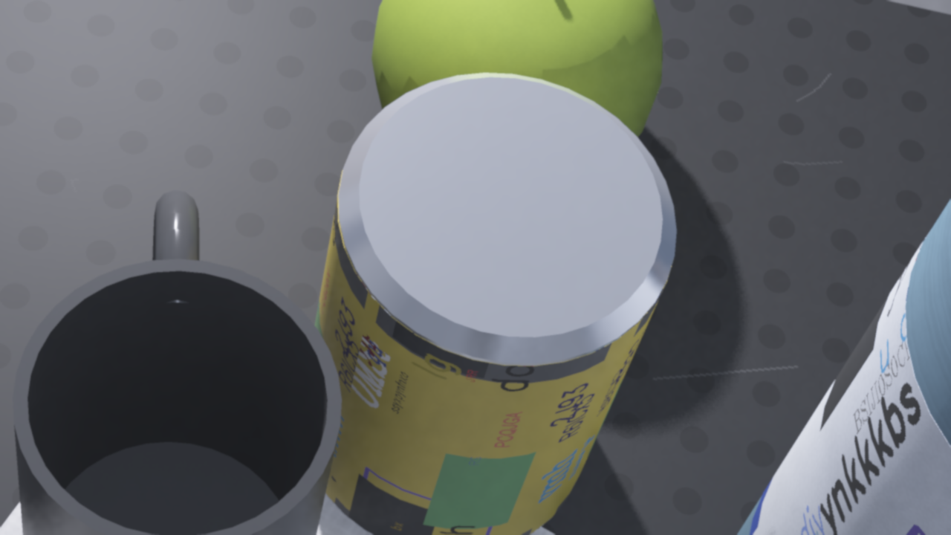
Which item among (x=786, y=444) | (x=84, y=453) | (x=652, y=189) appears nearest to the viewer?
(x=652, y=189)

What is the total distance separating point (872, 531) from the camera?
0.422 meters

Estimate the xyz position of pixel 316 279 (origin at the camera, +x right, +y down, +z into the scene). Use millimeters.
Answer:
(-42, 3, 563)

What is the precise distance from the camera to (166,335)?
1.575ft

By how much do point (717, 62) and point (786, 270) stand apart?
72 mm

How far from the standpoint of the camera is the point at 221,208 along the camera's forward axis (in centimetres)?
57.0

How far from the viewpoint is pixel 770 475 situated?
55.3 cm

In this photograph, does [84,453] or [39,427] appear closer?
[39,427]

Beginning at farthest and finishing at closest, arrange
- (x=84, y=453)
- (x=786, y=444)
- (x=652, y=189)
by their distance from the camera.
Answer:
(x=786, y=444) → (x=84, y=453) → (x=652, y=189)

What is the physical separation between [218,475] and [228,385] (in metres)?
0.037

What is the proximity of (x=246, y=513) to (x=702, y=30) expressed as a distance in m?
0.209

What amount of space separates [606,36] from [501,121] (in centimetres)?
8.2

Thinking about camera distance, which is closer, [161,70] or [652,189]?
[652,189]

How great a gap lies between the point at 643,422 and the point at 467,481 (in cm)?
8.4

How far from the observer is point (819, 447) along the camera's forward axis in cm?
44.6

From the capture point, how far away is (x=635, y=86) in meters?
0.544

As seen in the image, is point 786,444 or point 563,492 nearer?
point 563,492

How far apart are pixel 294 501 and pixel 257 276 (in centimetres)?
13.8

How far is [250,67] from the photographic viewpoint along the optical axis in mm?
595

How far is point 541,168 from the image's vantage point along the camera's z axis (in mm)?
458

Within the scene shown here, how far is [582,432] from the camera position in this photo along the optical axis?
485 mm

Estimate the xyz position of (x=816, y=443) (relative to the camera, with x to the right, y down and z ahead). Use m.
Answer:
(0.072, 0.037, 0.448)

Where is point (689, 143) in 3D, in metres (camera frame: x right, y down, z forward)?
(0.061, -0.035, 0.605)
